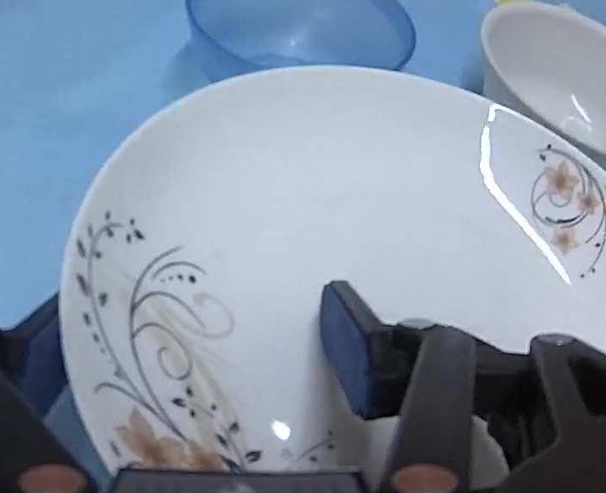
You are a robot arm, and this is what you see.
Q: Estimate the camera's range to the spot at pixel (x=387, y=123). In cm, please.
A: 19.3
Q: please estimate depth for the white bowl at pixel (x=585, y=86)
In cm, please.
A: 31.0
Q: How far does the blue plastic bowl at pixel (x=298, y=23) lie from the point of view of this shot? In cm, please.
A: 30.4
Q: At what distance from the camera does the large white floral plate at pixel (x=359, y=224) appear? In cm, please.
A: 18.8
